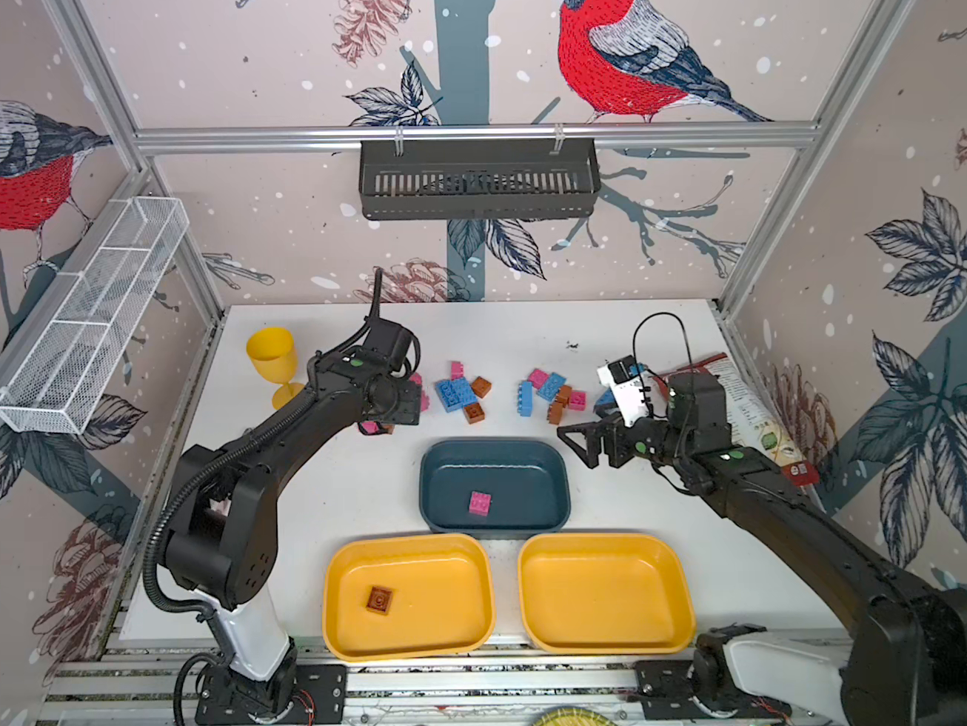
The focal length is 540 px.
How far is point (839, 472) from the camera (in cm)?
93.1
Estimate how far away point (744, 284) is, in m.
1.224
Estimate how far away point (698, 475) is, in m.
0.622
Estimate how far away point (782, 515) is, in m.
0.537
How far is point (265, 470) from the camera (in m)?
0.496
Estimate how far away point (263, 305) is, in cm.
128.8
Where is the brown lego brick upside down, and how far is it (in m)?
(378, 599), 0.812 m
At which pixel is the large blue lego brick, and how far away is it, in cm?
(455, 393), 107.2 cm
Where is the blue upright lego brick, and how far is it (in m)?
(526, 397), 1.062 m
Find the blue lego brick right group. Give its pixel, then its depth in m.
(554, 381), 1.106 m
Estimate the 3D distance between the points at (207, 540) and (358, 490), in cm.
47.4
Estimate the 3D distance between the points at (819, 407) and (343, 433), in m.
0.868
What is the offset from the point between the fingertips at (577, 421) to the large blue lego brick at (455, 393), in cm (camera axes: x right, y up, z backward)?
-18.7, 2.6, -22.8
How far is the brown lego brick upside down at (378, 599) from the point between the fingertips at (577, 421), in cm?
40.8
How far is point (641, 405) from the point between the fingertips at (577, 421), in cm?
12.0
